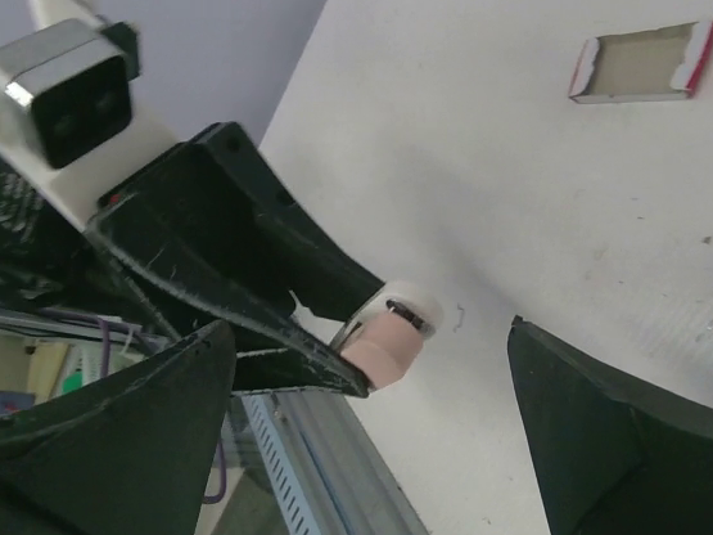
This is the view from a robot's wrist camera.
Where along the depth axis is the point at [5, 385], counting from the camera?
Approx. 244 cm.

For the log: distance between the point at [114, 534] and the point at [130, 172]?
Approx. 17 cm.

Range to the point at [130, 172]?
Approx. 22 cm.

